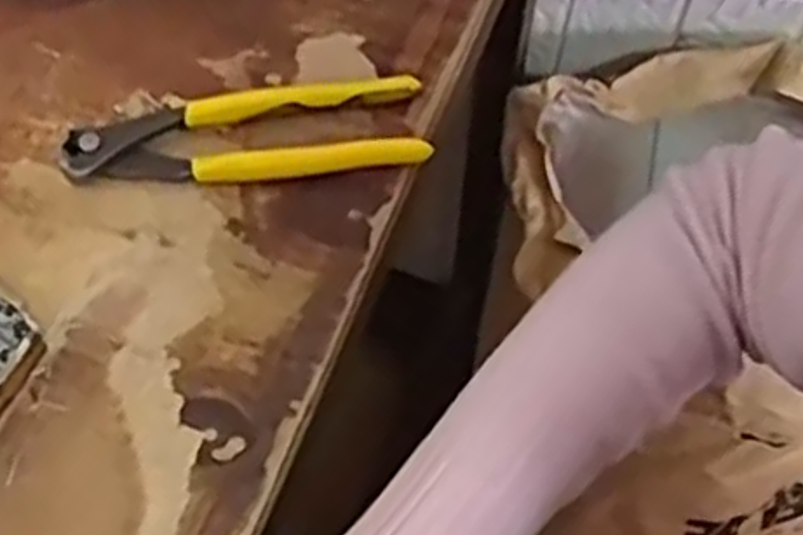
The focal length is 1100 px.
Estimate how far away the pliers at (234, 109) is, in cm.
51.3
